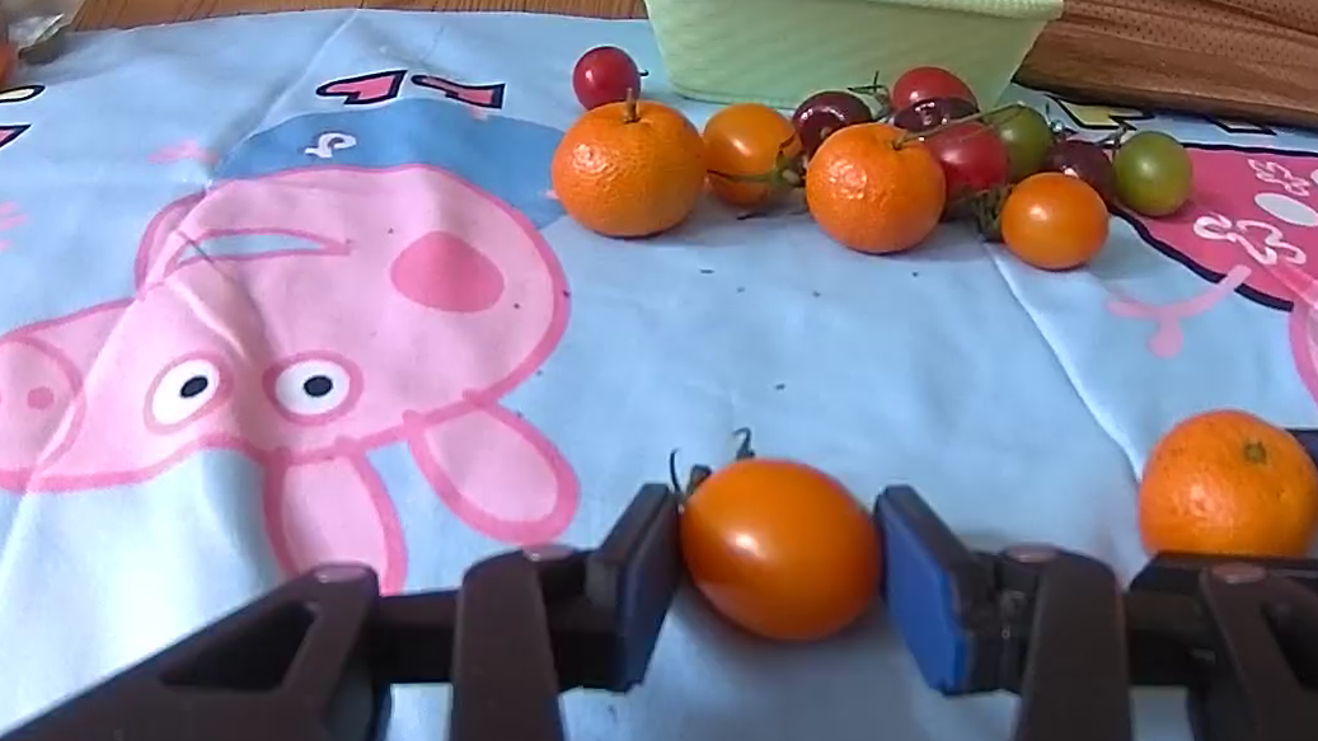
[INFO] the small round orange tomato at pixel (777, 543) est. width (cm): 2.8
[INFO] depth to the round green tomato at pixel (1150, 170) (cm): 30.3
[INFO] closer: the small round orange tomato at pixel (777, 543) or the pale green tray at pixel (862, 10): small round orange tomato
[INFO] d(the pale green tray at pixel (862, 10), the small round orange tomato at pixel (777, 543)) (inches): 9.5
